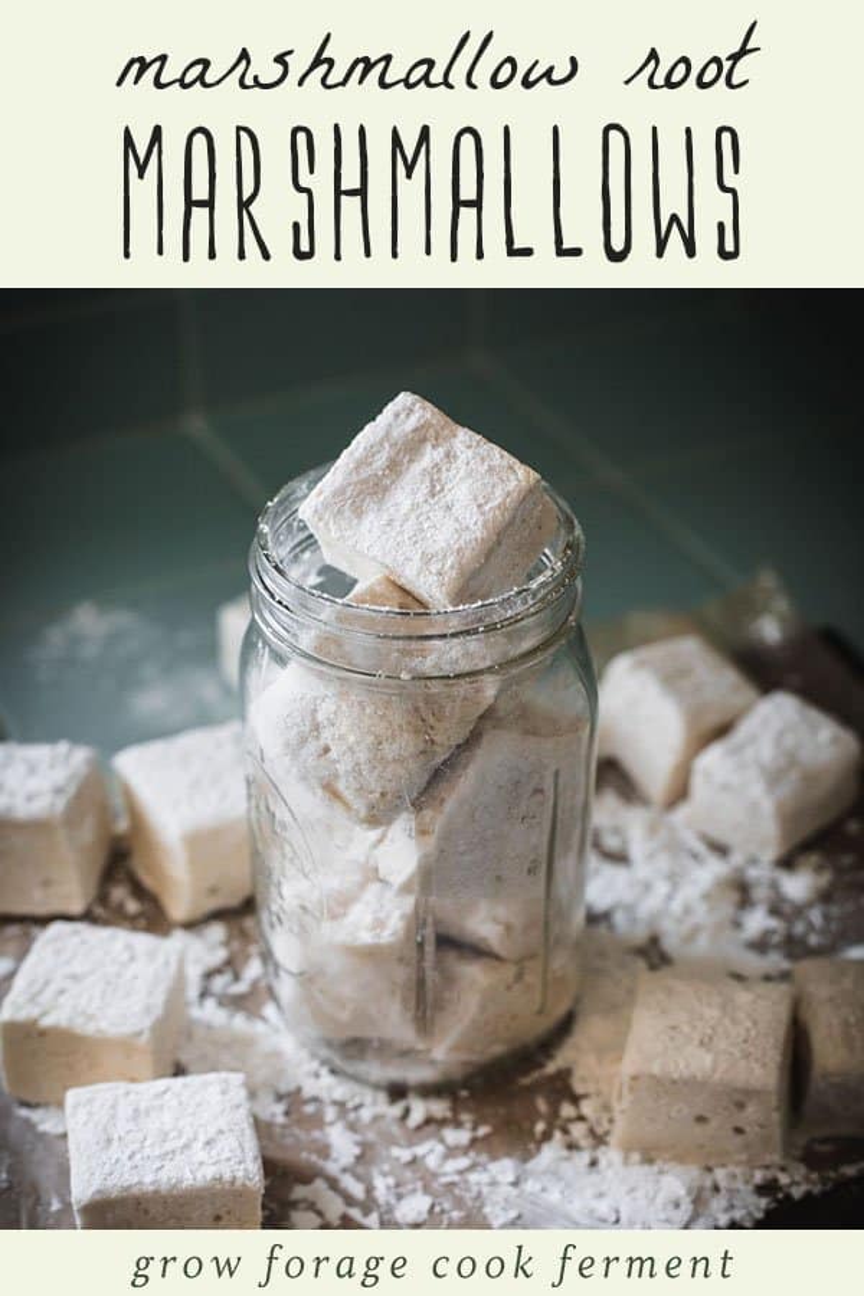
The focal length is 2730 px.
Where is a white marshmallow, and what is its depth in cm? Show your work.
Pixel: (496, 835)
Edge pixels: (464, 939), (533, 714)
Span in the image = √((533 - 464)² + (939 - 714)²) = 235 px
True span ≈ 5.3 cm
Depth = focal length × true span / span in the image = 2730 × 5.3 / 235 = 61.6 cm
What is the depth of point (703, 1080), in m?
0.621
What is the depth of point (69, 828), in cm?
69.1
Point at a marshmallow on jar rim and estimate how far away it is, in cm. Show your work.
Pixel: (429, 507)
Edge pixels: (320, 481), (547, 539)
Span in the image = √((547 - 320)² + (539 - 481)²) = 234 px
True span ≈ 5.0 cm
Depth = focal length × true span / span in the image = 2730 × 5.0 / 234 = 58.3 cm
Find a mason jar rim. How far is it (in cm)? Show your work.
Pixel: (402, 622)
Edge pixels: (252, 579), (578, 599)
Span in the image = √((578 - 252)² + (599 - 579)²) = 327 px
True span ≈ 7.2 cm
Depth = focal length × true span / span in the image = 2730 × 7.2 / 327 = 60.1 cm
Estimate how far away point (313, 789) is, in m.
0.611
